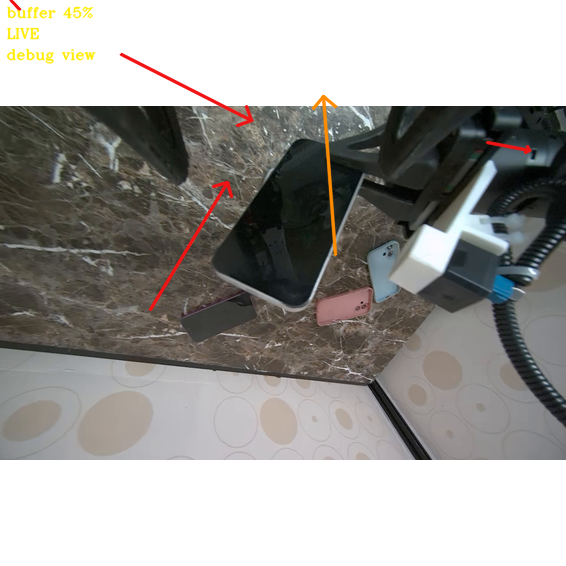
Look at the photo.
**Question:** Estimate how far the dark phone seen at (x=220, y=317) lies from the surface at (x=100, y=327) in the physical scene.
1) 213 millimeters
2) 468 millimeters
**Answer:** 1)

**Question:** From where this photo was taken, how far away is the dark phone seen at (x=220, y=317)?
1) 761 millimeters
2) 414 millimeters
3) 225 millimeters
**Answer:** 2)

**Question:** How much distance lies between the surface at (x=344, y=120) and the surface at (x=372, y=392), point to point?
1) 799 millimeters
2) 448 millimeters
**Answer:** 1)

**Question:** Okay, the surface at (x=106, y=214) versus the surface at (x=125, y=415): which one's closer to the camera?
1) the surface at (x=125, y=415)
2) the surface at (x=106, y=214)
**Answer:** 2)

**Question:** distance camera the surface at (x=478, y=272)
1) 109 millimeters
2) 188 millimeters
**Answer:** 1)

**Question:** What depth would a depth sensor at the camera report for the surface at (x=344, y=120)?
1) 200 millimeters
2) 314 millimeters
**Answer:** 2)

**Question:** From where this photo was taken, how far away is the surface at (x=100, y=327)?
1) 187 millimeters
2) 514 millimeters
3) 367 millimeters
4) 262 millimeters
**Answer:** 3)

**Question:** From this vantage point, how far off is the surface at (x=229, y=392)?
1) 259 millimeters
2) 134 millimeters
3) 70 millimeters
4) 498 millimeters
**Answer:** 4)

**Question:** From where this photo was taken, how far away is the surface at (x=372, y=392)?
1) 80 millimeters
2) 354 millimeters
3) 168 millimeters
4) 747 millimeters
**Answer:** 4)

